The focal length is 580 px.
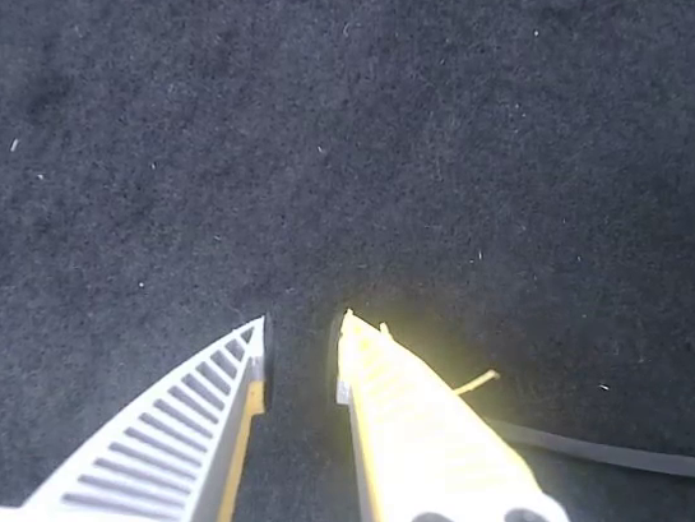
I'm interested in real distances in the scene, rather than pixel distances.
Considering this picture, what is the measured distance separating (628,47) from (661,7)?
15 mm

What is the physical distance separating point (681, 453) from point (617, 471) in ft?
0.055

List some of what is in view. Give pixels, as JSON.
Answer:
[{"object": "black cable", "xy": [624, 456]}]

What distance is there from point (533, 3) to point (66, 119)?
5.03 inches

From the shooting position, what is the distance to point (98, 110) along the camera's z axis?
15.1cm

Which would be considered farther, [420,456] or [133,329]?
[133,329]

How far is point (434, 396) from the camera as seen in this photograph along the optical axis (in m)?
0.102

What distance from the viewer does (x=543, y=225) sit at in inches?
6.01

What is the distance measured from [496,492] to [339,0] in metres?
0.128

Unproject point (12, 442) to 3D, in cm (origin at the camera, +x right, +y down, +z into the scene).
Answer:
(-8.4, 4.6, 14.5)

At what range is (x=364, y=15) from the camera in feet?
0.508

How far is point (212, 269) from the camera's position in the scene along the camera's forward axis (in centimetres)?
14.9

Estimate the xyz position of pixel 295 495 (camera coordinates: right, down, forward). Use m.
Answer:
(-0.013, 0.059, 0.146)

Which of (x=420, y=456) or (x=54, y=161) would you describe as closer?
(x=420, y=456)

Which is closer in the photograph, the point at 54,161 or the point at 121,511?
the point at 121,511

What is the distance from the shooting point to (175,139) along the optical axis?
0.151m

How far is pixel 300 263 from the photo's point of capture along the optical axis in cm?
15.0

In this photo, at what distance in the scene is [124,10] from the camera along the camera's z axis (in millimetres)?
152
